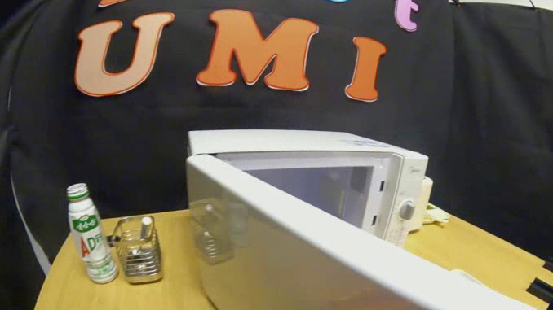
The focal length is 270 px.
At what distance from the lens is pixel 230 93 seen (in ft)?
2.471

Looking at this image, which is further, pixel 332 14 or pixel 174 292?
pixel 332 14

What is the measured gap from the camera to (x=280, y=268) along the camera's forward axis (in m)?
0.155

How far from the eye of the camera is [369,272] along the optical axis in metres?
0.101

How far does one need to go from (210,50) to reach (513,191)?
1260 mm

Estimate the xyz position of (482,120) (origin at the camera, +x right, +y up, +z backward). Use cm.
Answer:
(87.9, 24.1, -92.3)

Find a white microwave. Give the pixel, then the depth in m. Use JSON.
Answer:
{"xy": [393, 187], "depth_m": 0.440}

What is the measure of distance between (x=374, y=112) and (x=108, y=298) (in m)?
1.002

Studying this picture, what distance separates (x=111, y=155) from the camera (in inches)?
26.72

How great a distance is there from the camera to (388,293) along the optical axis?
0.091 m

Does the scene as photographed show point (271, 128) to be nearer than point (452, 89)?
Yes

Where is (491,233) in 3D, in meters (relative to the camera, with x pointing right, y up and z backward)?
(0.943, -0.340, -0.849)

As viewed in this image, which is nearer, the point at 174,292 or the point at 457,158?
the point at 174,292

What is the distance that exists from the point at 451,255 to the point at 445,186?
2.371 feet

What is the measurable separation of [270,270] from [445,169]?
1203 millimetres

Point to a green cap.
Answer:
(77, 191)

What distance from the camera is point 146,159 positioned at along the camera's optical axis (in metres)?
0.714

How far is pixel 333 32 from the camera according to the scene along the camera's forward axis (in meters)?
0.810

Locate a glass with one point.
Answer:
(139, 250)

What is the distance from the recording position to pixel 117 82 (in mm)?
643
